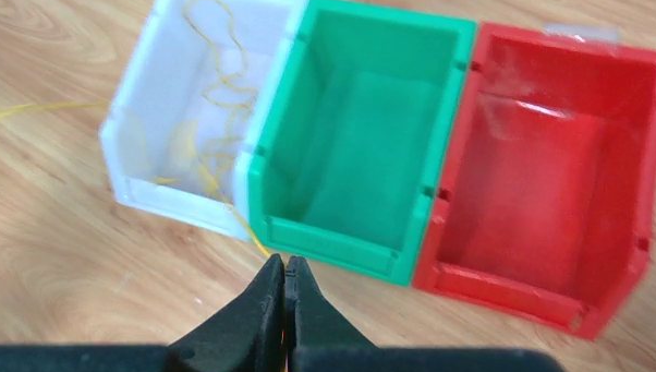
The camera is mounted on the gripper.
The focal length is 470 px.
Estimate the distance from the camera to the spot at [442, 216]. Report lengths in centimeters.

28.6

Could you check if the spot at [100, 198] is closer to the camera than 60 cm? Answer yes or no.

yes

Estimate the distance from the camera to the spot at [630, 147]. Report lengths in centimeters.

30.8

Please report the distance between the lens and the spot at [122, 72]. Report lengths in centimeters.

44.8

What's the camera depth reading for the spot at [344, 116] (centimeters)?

39.9

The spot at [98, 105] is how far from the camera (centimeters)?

44.1

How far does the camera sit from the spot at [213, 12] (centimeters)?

38.6

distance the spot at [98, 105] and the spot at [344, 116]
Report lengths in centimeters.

23.8

